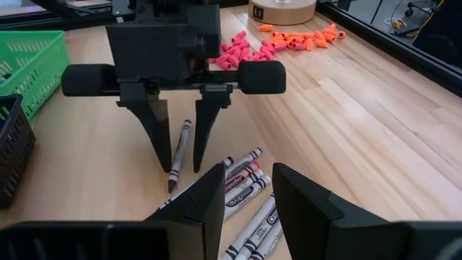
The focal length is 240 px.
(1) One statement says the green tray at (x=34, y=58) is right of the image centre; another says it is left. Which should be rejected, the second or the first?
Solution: The first.
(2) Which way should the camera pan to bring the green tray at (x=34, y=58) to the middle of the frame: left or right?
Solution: Left.
